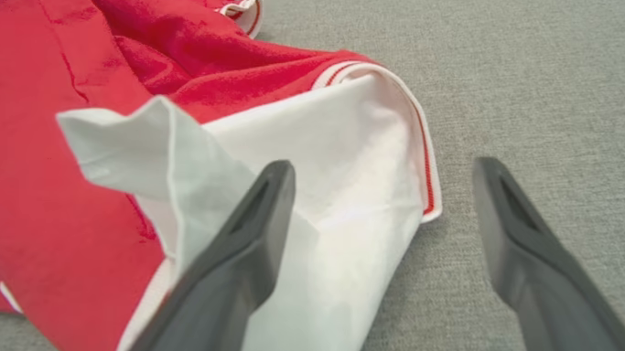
Is pixel x=25, y=335 nearer to the point the photo was taken from than pixel x=195, y=29? True or false? true
Give me the range from the camera to pixel x=607, y=219. No need to be exact. 16cm
Okay, pixel x=225, y=38 versus pixel x=477, y=145: which one's closer to the camera? pixel x=477, y=145
